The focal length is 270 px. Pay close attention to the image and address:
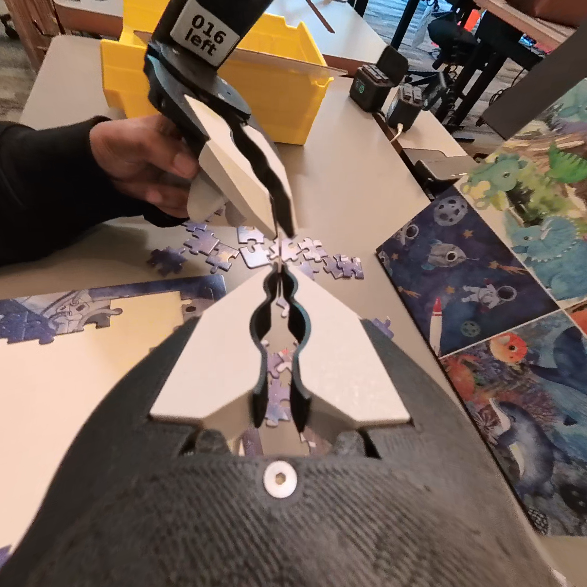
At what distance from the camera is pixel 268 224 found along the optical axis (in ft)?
0.506

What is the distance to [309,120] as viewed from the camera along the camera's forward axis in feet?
1.363

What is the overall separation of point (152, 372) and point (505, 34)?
2505mm

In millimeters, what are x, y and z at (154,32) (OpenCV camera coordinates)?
(-99, -186, 187)

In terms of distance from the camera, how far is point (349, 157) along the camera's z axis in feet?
1.549

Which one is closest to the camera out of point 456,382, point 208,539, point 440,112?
point 208,539

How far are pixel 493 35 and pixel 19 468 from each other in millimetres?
2610

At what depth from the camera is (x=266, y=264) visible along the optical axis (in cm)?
31.4

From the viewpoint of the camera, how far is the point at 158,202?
0.741 feet

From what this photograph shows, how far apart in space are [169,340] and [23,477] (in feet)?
0.654

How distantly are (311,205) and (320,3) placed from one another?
89.8 cm

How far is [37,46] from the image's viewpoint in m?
1.267

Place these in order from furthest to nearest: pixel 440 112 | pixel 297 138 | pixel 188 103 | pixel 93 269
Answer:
pixel 440 112 > pixel 297 138 > pixel 93 269 > pixel 188 103

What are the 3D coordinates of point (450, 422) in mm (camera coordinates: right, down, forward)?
(36, 30, 66)

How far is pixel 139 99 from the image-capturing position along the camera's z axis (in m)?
0.342

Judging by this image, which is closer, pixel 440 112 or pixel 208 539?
pixel 208 539

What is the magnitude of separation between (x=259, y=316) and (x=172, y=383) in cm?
3.7

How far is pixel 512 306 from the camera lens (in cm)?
25.6

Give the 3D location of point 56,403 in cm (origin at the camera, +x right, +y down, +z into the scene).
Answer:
(-18.0, 8.2, 20.0)

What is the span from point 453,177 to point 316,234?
295 millimetres

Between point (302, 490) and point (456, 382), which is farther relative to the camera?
point (456, 382)

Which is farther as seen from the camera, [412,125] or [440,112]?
[440,112]

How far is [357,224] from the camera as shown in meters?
0.389
